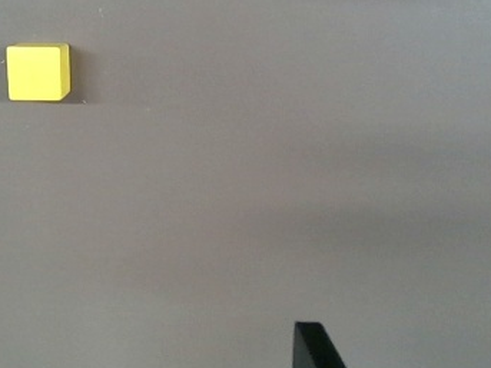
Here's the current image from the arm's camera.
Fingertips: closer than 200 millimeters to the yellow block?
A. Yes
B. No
B
